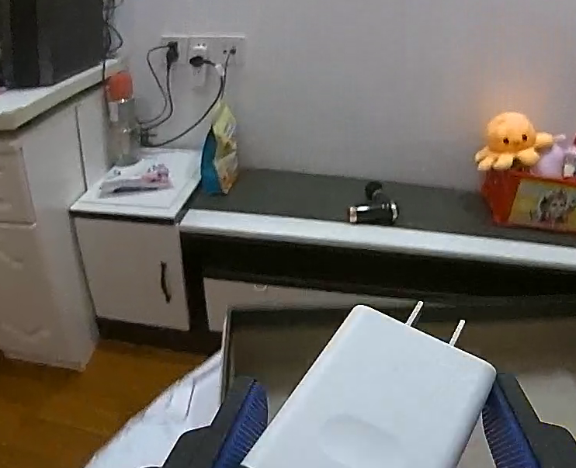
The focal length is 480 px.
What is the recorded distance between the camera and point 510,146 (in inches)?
44.01

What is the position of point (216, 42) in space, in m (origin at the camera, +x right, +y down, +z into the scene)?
(-0.215, -0.533, 1.260)

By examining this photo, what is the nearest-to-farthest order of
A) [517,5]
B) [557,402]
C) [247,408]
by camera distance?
[247,408]
[557,402]
[517,5]

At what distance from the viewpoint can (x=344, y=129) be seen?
133.8cm

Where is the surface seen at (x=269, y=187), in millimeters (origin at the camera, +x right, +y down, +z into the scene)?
(-51, -127, 1307)

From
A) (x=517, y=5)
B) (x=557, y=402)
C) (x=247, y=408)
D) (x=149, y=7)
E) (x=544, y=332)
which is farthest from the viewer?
(x=149, y=7)

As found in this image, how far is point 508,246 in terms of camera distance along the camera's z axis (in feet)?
3.577

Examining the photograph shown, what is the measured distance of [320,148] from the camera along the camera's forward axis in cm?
137.5

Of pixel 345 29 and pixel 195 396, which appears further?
pixel 345 29

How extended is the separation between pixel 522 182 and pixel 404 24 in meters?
0.530

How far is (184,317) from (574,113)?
1.270 m

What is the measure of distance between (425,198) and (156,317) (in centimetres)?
81.7

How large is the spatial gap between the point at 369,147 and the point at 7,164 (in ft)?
3.164

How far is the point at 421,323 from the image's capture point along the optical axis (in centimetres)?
31.2

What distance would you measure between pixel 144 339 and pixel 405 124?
38.11 inches

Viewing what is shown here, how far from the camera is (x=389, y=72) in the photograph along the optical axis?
4.083 ft

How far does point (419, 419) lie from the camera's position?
9.3cm

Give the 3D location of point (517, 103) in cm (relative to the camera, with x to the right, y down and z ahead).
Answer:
(64.4, -38.7, 122.8)

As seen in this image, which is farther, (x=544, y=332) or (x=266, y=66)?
(x=266, y=66)

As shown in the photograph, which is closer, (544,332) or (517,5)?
(544,332)

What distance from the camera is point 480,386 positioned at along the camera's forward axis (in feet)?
0.320

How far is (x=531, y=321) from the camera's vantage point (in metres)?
0.318
